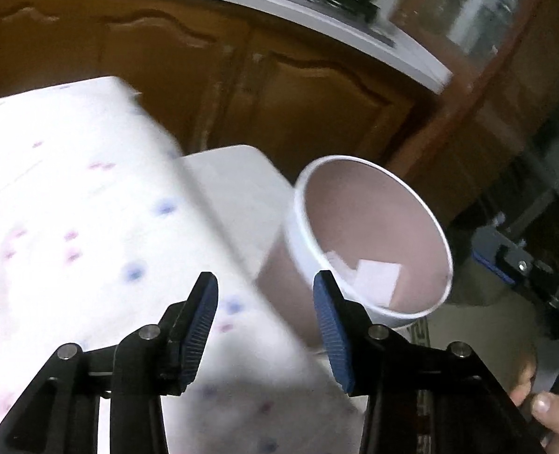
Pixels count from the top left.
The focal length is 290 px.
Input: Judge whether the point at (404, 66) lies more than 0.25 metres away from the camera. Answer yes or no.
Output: Yes.
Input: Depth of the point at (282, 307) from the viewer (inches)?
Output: ~12.0 inches.
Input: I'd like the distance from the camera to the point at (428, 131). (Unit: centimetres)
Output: ~67.9 centimetres.
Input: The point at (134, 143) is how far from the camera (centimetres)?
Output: ~25.2 centimetres.
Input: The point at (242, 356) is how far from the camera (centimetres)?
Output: ~18.5 centimetres.
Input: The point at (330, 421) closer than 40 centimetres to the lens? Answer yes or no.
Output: Yes.
